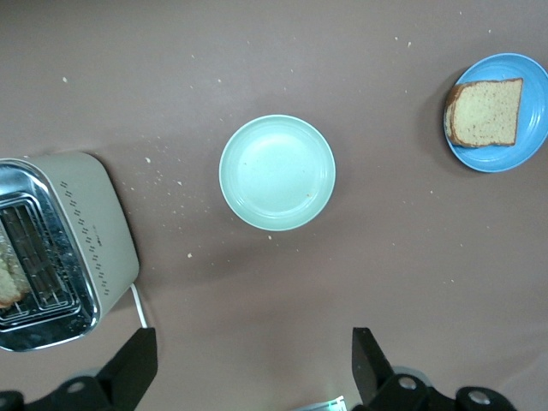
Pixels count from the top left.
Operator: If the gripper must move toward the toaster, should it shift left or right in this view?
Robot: left
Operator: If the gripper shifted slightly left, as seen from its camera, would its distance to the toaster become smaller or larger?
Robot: smaller
